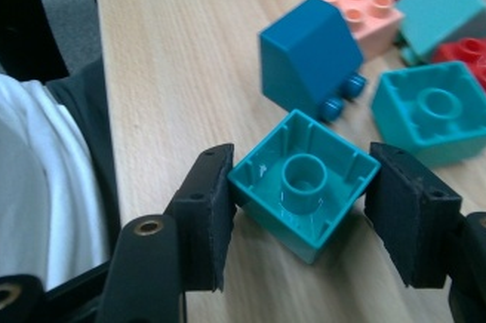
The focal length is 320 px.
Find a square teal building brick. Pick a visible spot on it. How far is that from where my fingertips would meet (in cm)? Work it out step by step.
Where the fingertips would meet: at (299, 164), depth ≈ 11.2 cm
Square teal building brick: at (301, 178), depth ≈ 8.7 cm
Forward = object depth − fingertip depth = 8.7 − 11.2 = -2.5 cm
Right of the fingertips ≈ -0.1 cm
Down from the fingertips ≈ 0.2 cm
Straight-line distance = √(forward² + right² + down²) = √((-2.5)² + (-0.1)² + 0.2²) = 2.5 cm
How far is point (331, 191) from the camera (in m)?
0.087
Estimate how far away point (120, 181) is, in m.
0.119
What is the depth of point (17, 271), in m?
0.125
